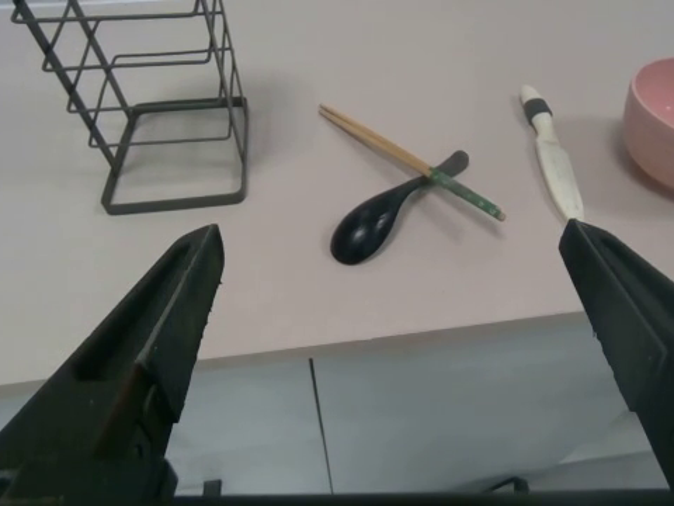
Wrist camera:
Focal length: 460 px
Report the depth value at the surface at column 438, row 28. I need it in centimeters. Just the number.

61.4

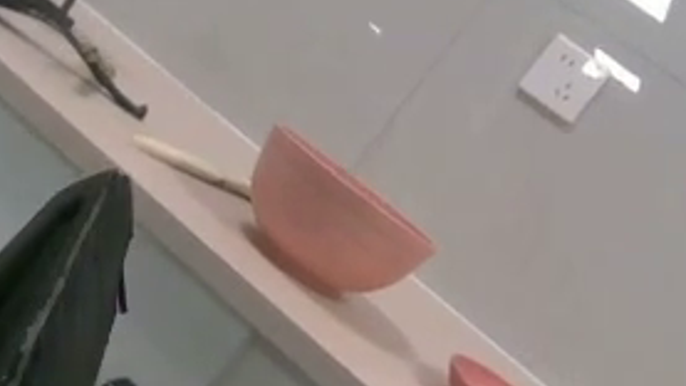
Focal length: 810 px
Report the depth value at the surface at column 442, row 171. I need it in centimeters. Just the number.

103.4

